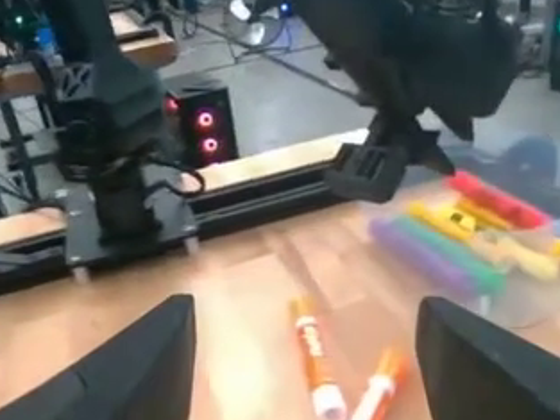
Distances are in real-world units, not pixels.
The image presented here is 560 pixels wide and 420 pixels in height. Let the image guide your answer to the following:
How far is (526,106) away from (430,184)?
107.80 inches

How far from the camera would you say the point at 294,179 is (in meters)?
0.639

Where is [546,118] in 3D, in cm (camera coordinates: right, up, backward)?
(127.9, 43.6, -287.1)

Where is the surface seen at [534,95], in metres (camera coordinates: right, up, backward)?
(1.344, 0.604, -3.167)

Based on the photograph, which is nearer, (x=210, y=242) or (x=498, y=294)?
(x=498, y=294)

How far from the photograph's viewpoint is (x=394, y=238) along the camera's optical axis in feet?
1.746

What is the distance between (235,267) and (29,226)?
274 millimetres

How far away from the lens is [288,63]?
4.126 m

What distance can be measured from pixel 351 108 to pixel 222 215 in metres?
2.775

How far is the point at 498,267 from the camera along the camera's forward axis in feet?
1.299

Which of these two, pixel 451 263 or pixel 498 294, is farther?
pixel 451 263

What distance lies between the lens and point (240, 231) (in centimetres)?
59.8

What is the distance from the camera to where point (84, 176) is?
52.5cm

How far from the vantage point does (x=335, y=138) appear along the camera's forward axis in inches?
30.18

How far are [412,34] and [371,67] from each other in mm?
32

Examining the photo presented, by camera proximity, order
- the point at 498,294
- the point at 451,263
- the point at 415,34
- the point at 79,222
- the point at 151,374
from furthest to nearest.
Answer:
1. the point at 79,222
2. the point at 451,263
3. the point at 498,294
4. the point at 415,34
5. the point at 151,374

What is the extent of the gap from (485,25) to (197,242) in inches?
12.78

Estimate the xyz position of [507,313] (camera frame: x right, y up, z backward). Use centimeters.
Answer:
(15.9, -7.3, -41.3)

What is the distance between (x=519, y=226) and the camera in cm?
49.7

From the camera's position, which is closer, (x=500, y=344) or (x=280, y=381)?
(x=500, y=344)

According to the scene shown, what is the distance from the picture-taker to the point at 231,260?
0.551 m

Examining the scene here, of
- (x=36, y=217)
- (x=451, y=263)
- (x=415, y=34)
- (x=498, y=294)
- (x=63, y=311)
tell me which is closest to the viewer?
(x=415, y=34)

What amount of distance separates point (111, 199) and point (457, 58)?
12.97 inches
